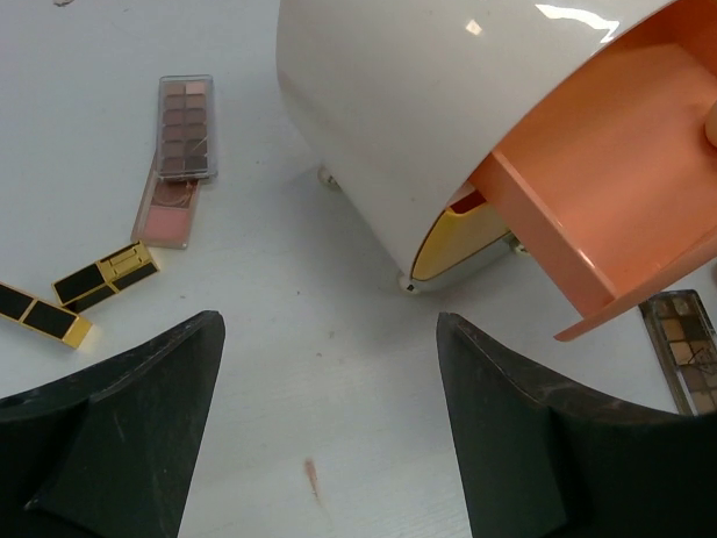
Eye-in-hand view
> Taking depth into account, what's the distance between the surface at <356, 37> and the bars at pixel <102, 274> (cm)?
26.2
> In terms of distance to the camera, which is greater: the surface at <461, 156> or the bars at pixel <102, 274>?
bars at pixel <102, 274>
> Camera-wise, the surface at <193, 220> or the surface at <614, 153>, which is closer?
surface at <614, 153>
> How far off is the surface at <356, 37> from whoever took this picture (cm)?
22.9
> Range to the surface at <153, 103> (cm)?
44.5
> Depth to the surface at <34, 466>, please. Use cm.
6.0
